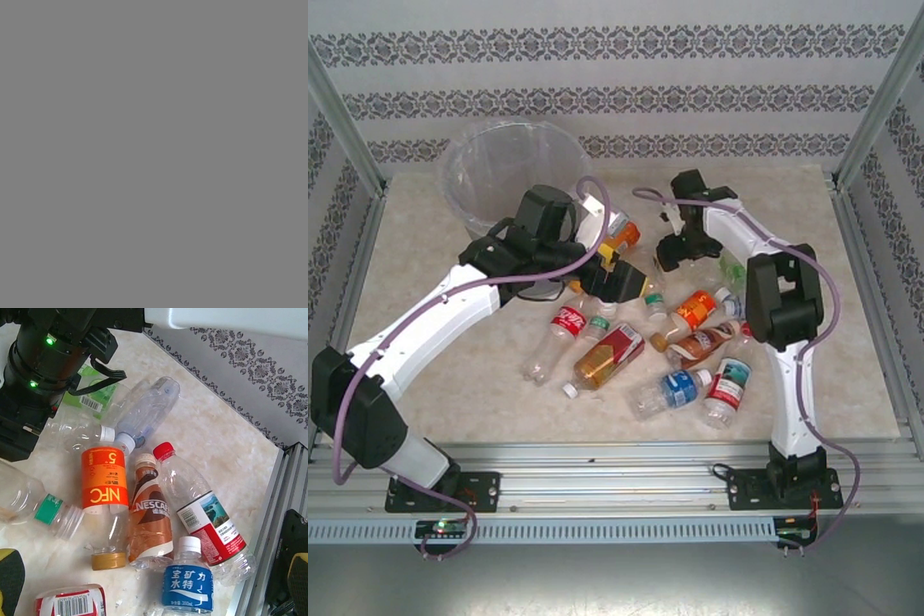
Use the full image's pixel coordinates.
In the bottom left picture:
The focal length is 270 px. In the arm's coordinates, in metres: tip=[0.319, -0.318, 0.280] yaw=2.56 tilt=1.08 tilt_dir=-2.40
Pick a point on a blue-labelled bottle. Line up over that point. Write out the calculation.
Blue-labelled bottle: at (187, 583)
Where the gripper would land: (63, 607)
Offset right in the picture ≈ 0.139 m
Offset up in the picture ≈ 0.033 m
Picture right, in the arm's axes = (cos(yaw), sin(yaw)) = (cos(2.56), sin(2.56)) = (-0.836, 0.549)
Picture up, in the arm's axes = (-sin(yaw), cos(yaw)) = (-0.549, -0.836)
Move = offset right × picture right + offset up × picture up = 0.139 × (-0.836, 0.549) + 0.033 × (-0.549, -0.836) = (-0.134, 0.049) m
Target = tip + move = (0.319, -0.318) + (-0.134, 0.049) = (0.185, -0.269) m
Length of the move = √((-0.134)² + 0.049²) = 0.143 m
Lined up before moving (within 0.02 m)? 0.143 ≥ 0.02, so no
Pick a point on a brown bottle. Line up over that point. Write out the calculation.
Brown bottle: at (150, 519)
Where the gripper would land: (63, 607)
Offset right in the picture ≈ 0.088 m
Offset up in the picture ≈ 0.103 m
Picture right, in the arm's axes = (cos(yaw), sin(yaw)) = (cos(2.56), sin(2.56)) = (-0.836, 0.549)
Picture up, in the arm's axes = (-sin(yaw), cos(yaw)) = (-0.549, -0.836)
Move = offset right × picture right + offset up × picture up = 0.088 × (-0.836, 0.549) + 0.103 × (-0.549, -0.836) = (-0.130, -0.038) m
Target = tip + move = (0.319, -0.318) + (-0.130, -0.038) = (0.189, -0.356) m
Length of the move = √((-0.130)² + (-0.038)²) = 0.135 m
Lined up before moving (within 0.02 m)? 0.135 ≥ 0.02, so no
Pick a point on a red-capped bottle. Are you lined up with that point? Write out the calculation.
Red-capped bottle: at (203, 519)
Where the gripper would land: (63, 607)
Offset right in the picture ≈ 0.171 m
Offset up in the picture ≈ 0.120 m
Picture right, in the arm's axes = (cos(yaw), sin(yaw)) = (cos(2.56), sin(2.56)) = (-0.836, 0.549)
Picture up, in the arm's axes = (-sin(yaw), cos(yaw)) = (-0.549, -0.836)
Move = offset right × picture right + offset up × picture up = 0.171 × (-0.836, 0.549) + 0.120 × (-0.549, -0.836) = (-0.209, -0.006) m
Target = tip + move = (0.319, -0.318) + (-0.209, -0.006) = (0.110, -0.324) m
Length of the move = √((-0.209)² + (-0.006)²) = 0.209 m
Lined up (within 0.02 m)? 0.209 ≥ 0.02, so no
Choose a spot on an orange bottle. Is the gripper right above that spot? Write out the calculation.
Orange bottle: at (104, 485)
Where the gripper would land: (63, 607)
Offset right in the picture ≈ 0.025 m
Offset up in the picture ≈ 0.134 m
Picture right, in the arm's axes = (cos(yaw), sin(yaw)) = (cos(2.56), sin(2.56)) = (-0.836, 0.549)
Picture up, in the arm's axes = (-sin(yaw), cos(yaw)) = (-0.549, -0.836)
Move = offset right × picture right + offset up × picture up = 0.025 × (-0.836, 0.549) + 0.134 × (-0.549, -0.836) = (-0.094, -0.098) m
Target = tip + move = (0.319, -0.318) + (-0.094, -0.098) = (0.225, -0.416) m
Length of the move = √((-0.094)² + (-0.098)²) = 0.136 m
Lined up (within 0.02 m)? 0.136 ≥ 0.02, so no
